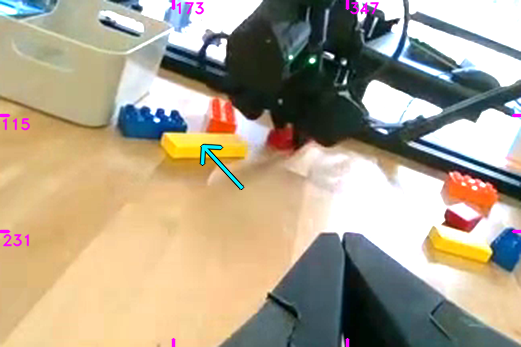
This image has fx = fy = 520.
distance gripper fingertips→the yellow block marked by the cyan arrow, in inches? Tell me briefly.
About 17.1 inches.

